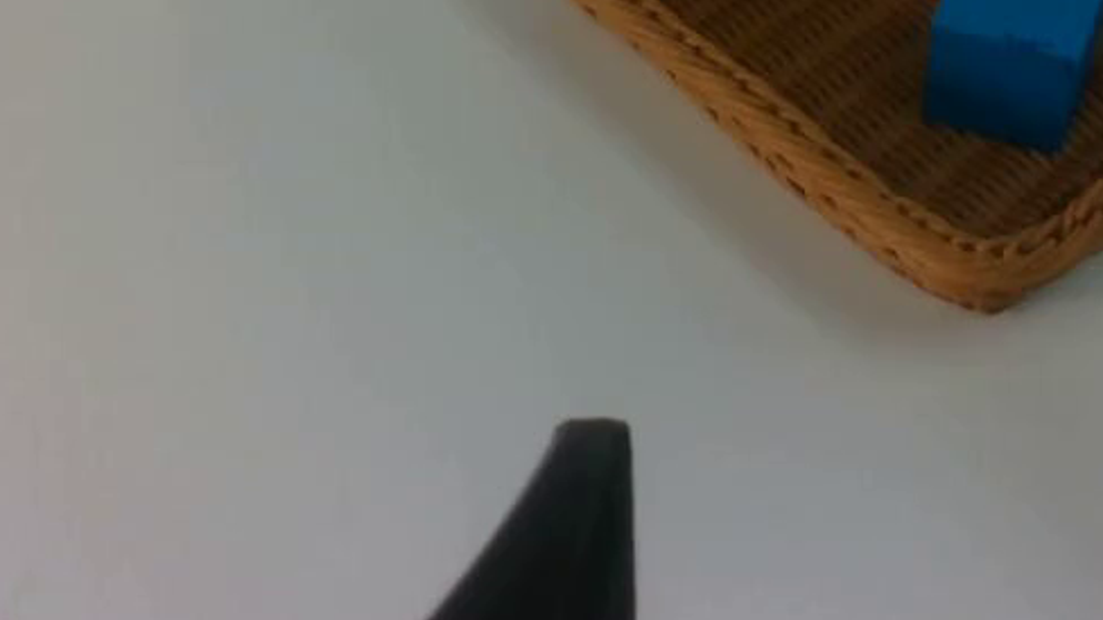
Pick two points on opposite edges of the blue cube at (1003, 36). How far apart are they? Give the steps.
True size ~ 5.1 cm
Opposite edges: (935, 19), (1091, 59)
Size in pixels = sqrt((1091 - 935)**2 + (59 - 19)**2) = 161 px
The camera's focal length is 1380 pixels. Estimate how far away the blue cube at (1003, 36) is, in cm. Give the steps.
Distance from the camera = focal length * true size / size in pixels = 1380 * 5.1 / 161 = 43.7 cm
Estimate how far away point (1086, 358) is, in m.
0.449
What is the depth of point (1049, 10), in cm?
46.2
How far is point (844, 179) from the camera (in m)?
0.421
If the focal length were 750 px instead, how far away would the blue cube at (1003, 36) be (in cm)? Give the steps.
Distance from the camera = focal length * true size / size in pixels = 750 * 5.1 / 161 = 23.8 cm
